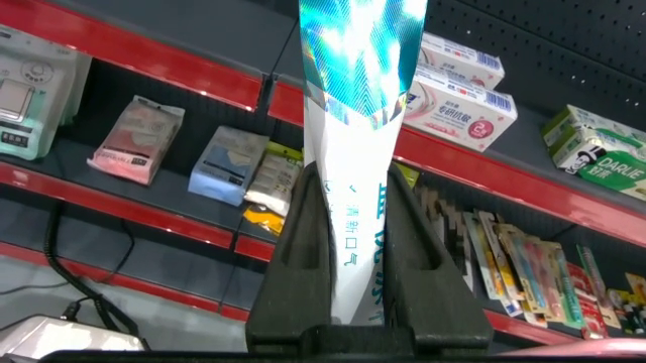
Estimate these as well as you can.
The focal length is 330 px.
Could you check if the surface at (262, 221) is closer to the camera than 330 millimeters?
No
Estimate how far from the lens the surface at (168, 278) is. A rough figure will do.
1048 millimeters.
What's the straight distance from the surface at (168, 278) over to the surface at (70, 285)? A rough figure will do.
Straight line: 326 millimeters.
